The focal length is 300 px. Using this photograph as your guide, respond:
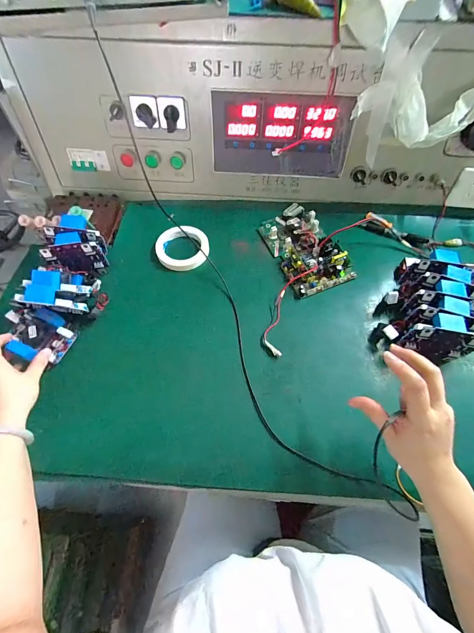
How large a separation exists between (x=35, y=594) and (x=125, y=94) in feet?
2.339

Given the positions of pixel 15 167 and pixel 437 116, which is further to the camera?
pixel 15 167

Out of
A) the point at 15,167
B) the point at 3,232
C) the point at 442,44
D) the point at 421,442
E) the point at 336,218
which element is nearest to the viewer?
the point at 421,442

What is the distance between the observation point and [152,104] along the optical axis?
53.5 cm

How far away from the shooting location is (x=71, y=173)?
640 millimetres

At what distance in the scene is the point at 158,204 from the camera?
2.185ft

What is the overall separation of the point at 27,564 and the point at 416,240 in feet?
2.586

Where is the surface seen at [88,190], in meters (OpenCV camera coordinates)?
(-0.329, -0.279, 0.662)

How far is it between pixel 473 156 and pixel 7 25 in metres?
0.768

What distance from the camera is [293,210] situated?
62.1 centimetres

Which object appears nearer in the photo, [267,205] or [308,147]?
[308,147]

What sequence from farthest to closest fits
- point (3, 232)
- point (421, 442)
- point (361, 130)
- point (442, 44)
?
point (3, 232) > point (361, 130) > point (442, 44) > point (421, 442)

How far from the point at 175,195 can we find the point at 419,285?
20.42 inches

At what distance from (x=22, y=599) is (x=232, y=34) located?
766 mm

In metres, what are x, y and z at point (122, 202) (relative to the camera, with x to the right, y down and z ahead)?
(-0.255, -0.254, 0.667)

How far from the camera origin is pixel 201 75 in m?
0.503

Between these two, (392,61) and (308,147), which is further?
(308,147)

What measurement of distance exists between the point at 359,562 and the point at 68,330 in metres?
0.507

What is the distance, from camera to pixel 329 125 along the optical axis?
0.539 metres

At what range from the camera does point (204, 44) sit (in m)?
0.473

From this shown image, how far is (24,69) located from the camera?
1.730 ft

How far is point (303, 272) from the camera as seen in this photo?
1.786ft

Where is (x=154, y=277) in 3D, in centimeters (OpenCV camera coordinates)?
(-16.1, -7.7, 58.0)
